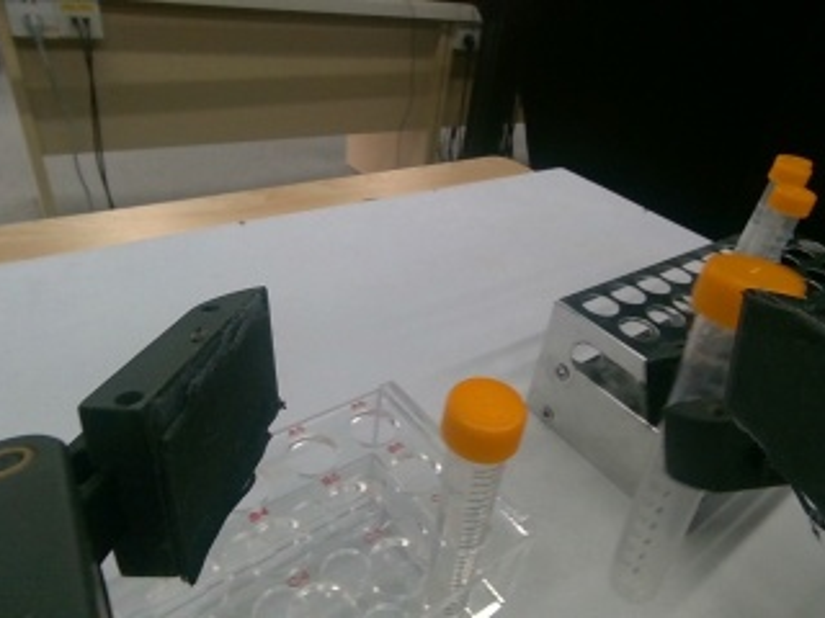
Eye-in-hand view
I'm about to grab the orange cap at (x=483, y=423). How wide is it? Reply in plain English.
Answer:
Around 2.0 cm, I'd say.
In this picture, how far from the camera is the orange cap at (x=483, y=423)? Reply in plain English.
Answer:
Roughly 13.6 cm from the viewpoint.
